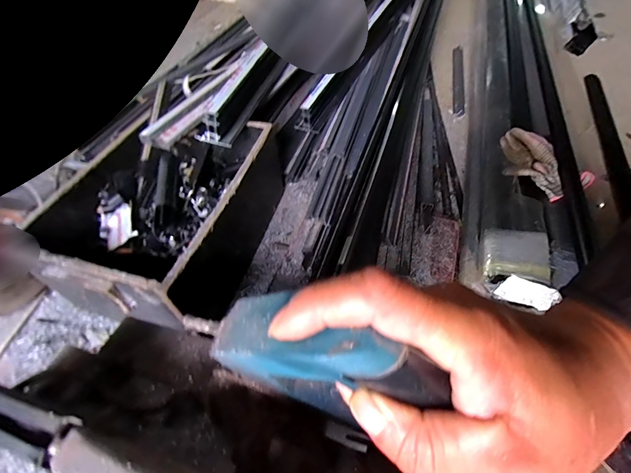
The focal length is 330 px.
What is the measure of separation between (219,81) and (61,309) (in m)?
0.595

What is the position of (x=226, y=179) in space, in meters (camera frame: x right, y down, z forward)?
(-0.185, -0.118, 0.683)

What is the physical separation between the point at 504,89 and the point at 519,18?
51.6 cm

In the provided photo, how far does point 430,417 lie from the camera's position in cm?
13.6

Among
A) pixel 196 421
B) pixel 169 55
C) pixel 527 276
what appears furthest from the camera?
pixel 169 55

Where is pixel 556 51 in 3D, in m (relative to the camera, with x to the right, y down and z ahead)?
(0.803, -0.619, 1.100)

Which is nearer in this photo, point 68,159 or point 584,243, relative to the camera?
point 584,243

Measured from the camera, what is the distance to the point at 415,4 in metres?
1.409

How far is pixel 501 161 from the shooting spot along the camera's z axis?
733 millimetres

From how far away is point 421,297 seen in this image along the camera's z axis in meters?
0.130

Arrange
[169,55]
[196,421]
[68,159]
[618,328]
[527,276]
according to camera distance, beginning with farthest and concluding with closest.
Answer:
[169,55] → [68,159] → [527,276] → [196,421] → [618,328]

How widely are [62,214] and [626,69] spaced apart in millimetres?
1570

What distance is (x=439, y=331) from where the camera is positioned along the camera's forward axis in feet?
0.418

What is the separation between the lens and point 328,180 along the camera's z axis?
2.375ft

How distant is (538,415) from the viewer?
125mm

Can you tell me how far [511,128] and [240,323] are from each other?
829 mm

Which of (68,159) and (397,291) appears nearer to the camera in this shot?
(397,291)

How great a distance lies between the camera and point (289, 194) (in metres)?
0.811

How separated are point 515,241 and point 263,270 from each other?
1.564ft

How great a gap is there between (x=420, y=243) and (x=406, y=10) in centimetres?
118.8

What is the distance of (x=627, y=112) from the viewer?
97.8cm

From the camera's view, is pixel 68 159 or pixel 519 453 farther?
pixel 68 159

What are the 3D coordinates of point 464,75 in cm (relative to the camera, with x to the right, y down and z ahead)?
(48.4, -52.5, 107.5)
